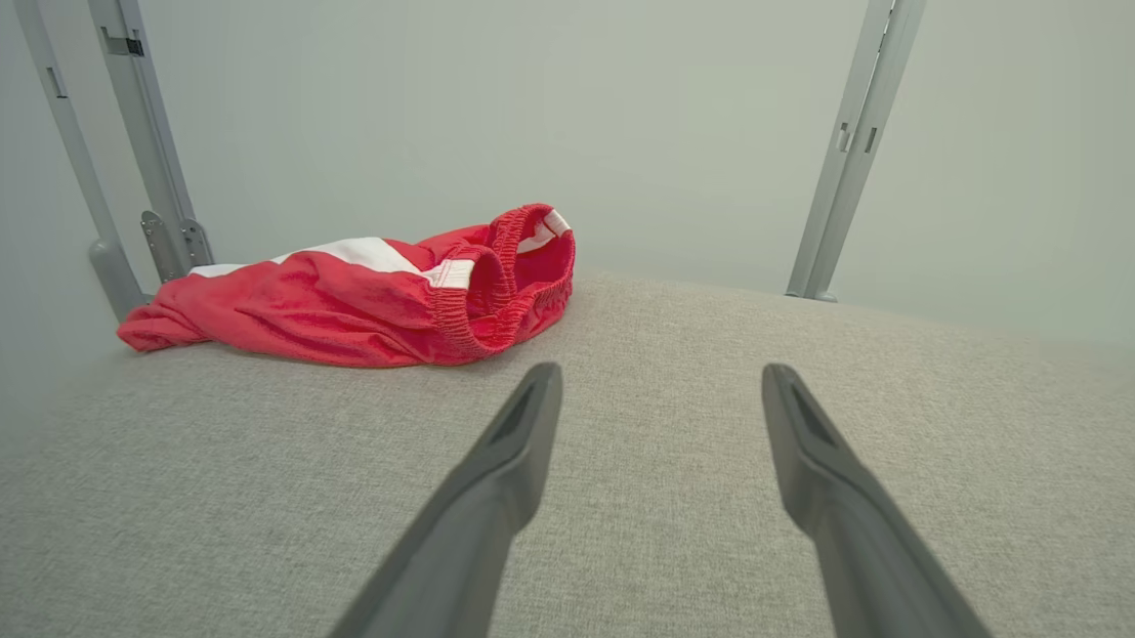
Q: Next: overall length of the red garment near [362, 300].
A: 0.281 metres
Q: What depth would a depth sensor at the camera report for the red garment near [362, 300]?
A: 0.297 metres
